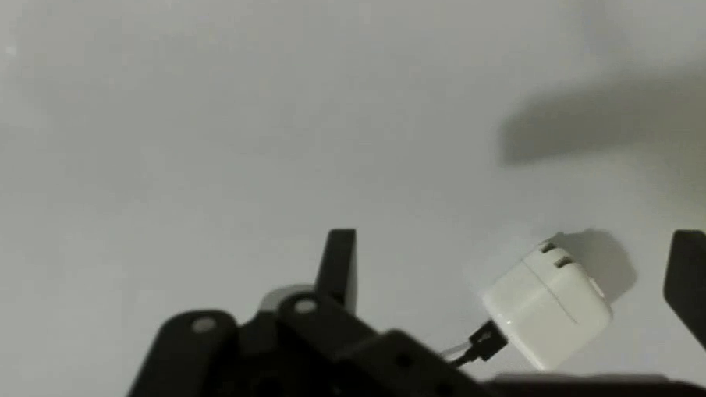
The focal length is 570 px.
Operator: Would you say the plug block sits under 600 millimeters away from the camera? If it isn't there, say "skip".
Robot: Yep.
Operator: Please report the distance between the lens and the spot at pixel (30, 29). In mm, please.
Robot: 194 millimeters.
